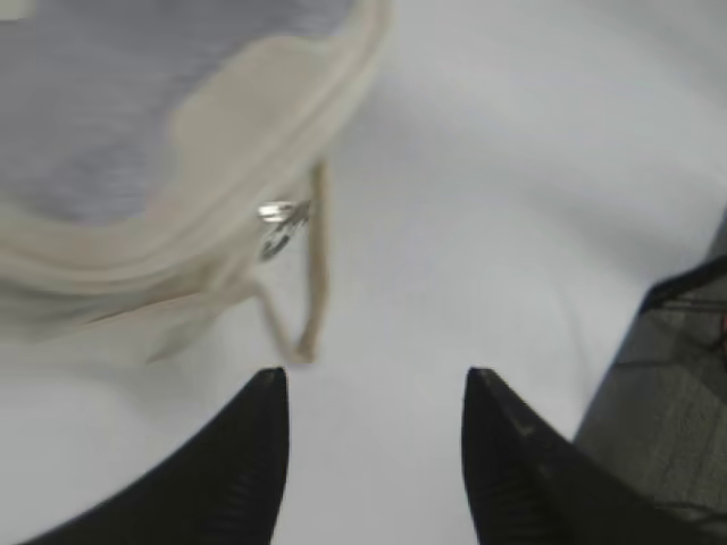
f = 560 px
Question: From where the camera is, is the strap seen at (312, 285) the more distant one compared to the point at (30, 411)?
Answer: yep

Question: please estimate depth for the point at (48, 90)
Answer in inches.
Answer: 6.1in

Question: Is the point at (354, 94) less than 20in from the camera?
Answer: yep

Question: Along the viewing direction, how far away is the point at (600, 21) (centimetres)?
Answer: 44.5cm

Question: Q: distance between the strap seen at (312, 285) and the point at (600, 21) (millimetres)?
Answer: 327mm

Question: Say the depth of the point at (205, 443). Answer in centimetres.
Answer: 8.7cm

